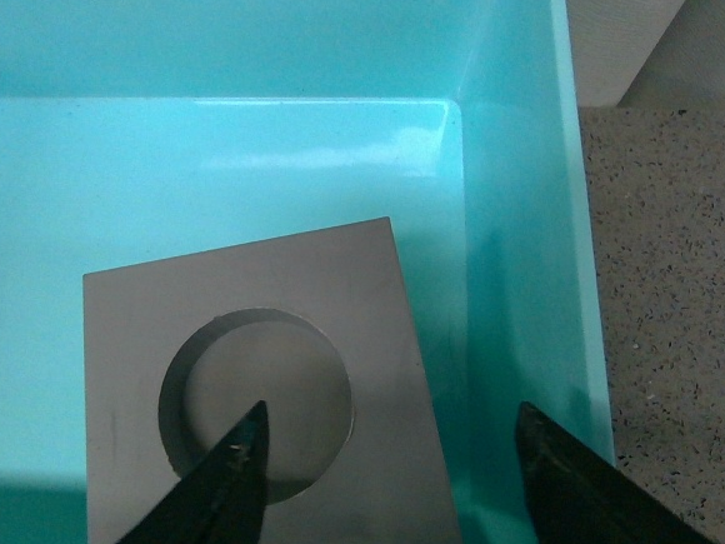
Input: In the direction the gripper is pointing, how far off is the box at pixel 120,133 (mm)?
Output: 182 millimetres forward.
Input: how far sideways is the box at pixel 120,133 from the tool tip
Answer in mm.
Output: Something like 120 millimetres to the left.
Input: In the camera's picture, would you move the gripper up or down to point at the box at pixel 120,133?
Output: Shift up.
